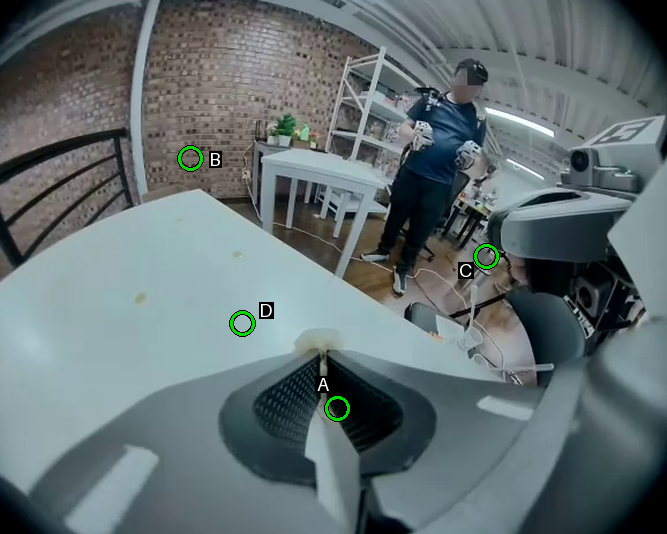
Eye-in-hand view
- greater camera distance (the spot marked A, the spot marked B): The spot marked B.
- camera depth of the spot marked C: 2.98m.
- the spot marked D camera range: 0.12m.
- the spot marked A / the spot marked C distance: 4.29m.
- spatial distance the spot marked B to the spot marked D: 2.12m.
